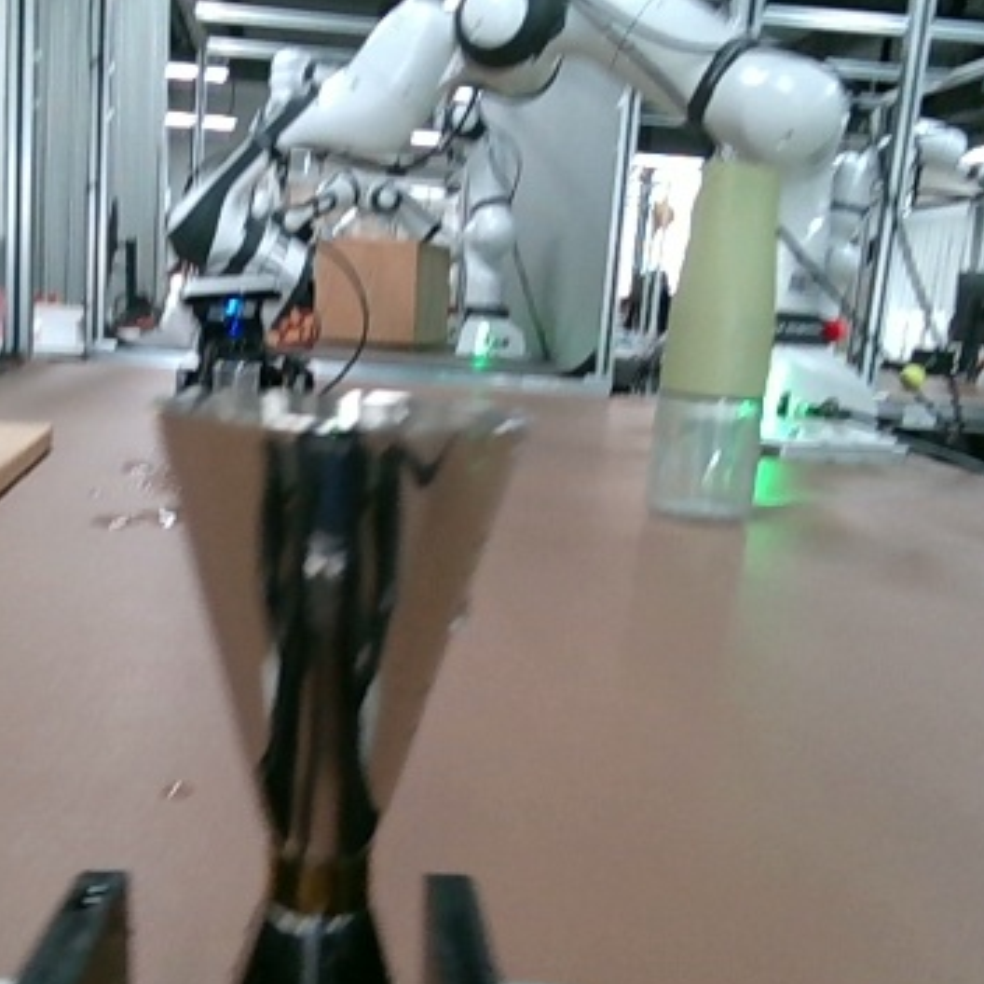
### Please tell me how far I should go up or down in the tool frame to center on the metal jigger located at (336, 510). Roughly is fine.
Up: 68 mm.

### lateral delta fingertips to the metal jigger located at (336, 510)
Roughly is fine.
Right: 10 mm.

### Looking at this photo, what's the depth of the metal jigger located at (336, 510)? Roughly is fine.
113 mm.

